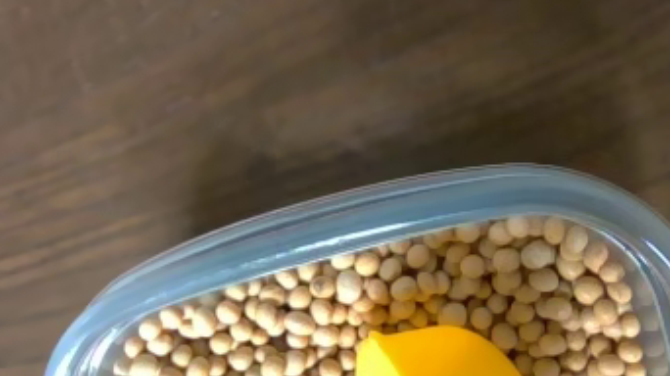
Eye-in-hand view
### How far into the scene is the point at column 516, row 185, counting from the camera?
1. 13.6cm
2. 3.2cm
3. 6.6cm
1

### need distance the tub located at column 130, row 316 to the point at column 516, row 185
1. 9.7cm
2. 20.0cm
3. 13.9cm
1

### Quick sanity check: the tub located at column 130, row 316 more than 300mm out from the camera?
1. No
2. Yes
1

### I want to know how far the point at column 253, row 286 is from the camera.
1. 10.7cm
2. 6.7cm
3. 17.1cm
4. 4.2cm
3

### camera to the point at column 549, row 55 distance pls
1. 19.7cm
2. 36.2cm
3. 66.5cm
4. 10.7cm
1

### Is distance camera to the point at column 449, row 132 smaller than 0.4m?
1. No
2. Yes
2

